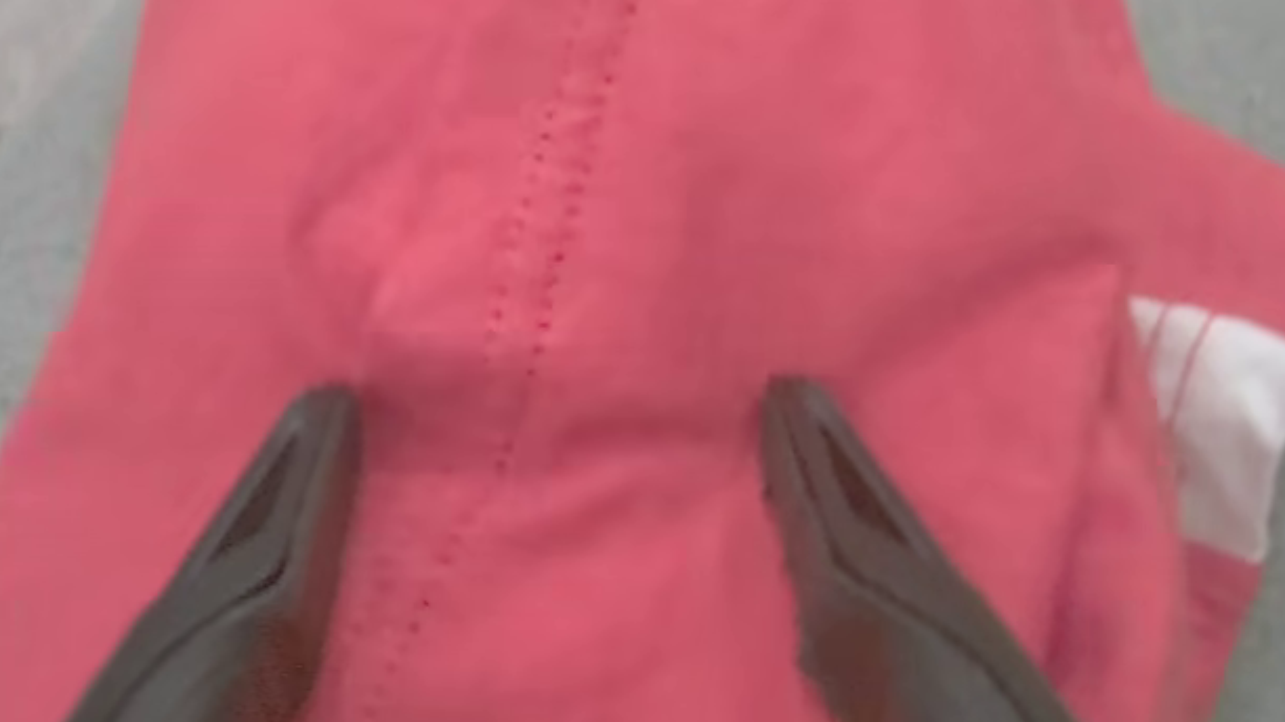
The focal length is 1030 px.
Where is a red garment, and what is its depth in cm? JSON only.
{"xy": [641, 116], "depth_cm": 10.5}
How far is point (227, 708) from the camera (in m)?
0.07
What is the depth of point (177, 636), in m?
0.08
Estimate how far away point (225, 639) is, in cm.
7.6
